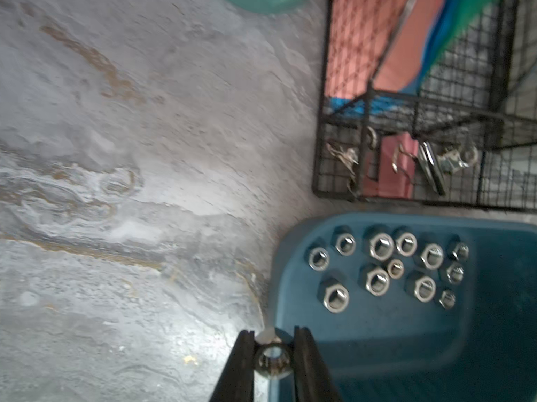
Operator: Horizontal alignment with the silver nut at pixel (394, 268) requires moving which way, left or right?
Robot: right
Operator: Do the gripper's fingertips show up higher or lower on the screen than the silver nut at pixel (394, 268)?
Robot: lower
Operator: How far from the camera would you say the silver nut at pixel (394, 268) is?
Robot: 225 mm
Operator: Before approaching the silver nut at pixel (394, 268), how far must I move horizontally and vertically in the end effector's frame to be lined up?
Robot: 116 mm to the right, then 65 mm down
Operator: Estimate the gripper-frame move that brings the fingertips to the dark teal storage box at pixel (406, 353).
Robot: 135 mm to the right, then 146 mm down, then 85 mm forward
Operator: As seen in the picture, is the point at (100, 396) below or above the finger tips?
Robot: below
